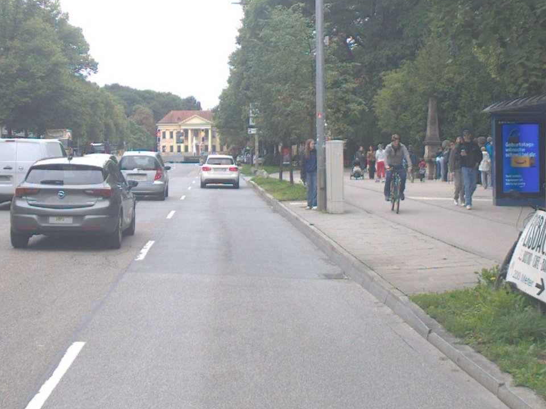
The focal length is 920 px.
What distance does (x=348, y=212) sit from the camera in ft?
68.3

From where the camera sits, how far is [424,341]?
7927 mm

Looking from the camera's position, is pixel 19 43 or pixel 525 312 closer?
pixel 525 312

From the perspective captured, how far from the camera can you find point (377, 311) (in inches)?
375

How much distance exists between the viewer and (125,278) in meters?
11.2

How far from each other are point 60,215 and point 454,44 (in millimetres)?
7587

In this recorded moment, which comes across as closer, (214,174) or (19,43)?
(214,174)

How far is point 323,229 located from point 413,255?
4.06 metres

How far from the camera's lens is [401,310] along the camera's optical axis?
950 centimetres

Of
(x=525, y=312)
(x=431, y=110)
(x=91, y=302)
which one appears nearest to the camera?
(x=525, y=312)

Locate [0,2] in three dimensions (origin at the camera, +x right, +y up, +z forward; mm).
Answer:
(-23590, 16625, 77824)

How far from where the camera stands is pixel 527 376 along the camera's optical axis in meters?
6.19

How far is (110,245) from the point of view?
1433 centimetres

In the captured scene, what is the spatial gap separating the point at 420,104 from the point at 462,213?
3130cm

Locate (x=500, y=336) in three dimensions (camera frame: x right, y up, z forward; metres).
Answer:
(1.79, -0.99, 7.39)

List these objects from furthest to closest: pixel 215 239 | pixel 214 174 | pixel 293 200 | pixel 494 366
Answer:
pixel 214 174
pixel 293 200
pixel 215 239
pixel 494 366

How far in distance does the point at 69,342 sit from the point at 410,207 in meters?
14.9

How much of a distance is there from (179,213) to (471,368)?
16.4m

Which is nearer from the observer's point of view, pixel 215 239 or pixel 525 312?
pixel 525 312

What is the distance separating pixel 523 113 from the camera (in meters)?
23.4

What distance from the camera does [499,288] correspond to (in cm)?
848

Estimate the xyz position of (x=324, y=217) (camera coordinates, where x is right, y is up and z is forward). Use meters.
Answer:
(1.08, -0.27, 19.54)

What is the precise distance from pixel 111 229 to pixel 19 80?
214ft
